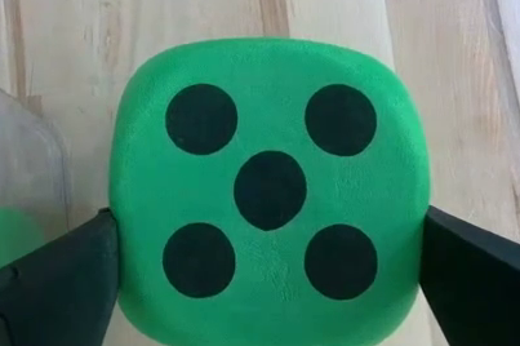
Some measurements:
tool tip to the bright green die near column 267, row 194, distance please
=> 0.017 metres
